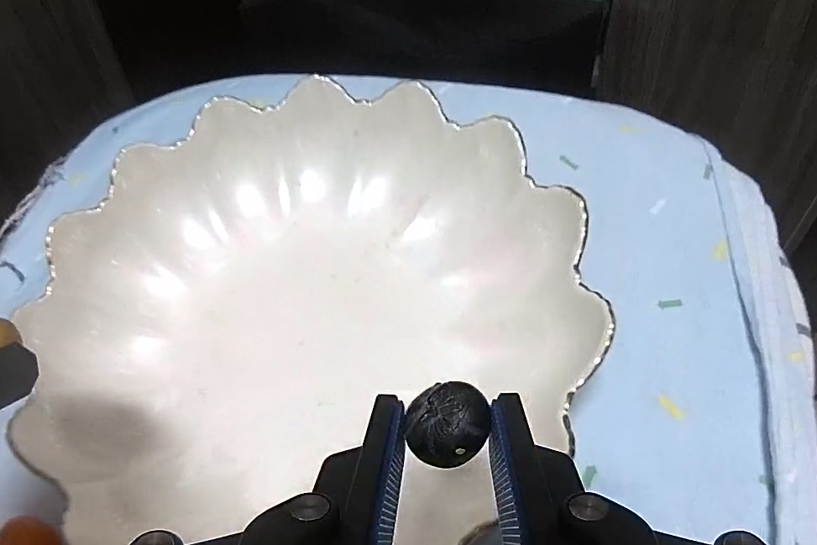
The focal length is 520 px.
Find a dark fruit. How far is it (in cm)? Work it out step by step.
Location: (449, 416)
Opposite edges: (447, 382), (447, 467)
Size in the image = 467 - 382 = 85 px
Real size ≈ 2.1 cm
Depth = focal length · real size / size in the image = 520 · 2.1 / 85 = 12.8 cm
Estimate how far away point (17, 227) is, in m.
0.304
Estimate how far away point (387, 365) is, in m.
0.247
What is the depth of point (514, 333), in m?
0.236
